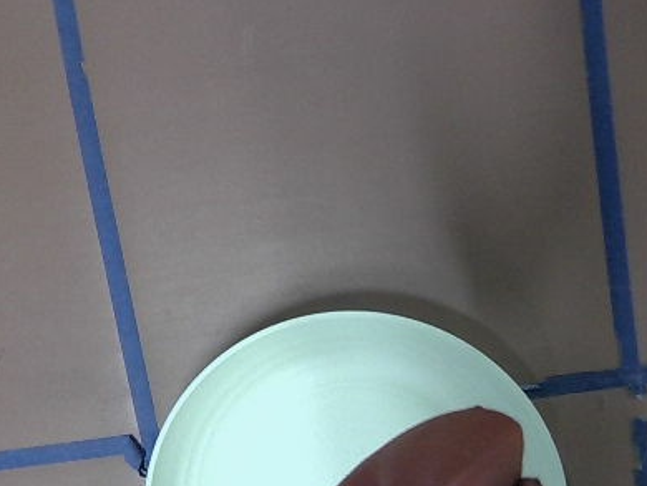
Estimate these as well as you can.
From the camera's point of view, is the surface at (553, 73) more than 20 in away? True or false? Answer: False
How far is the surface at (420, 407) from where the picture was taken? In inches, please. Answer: 14.5 in
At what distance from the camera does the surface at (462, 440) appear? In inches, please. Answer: 6.3 in
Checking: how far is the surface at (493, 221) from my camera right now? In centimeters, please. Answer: 36.4 cm
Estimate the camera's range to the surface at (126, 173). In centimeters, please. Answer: 38.3 cm
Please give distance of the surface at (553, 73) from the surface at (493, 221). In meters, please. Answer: 0.073 m
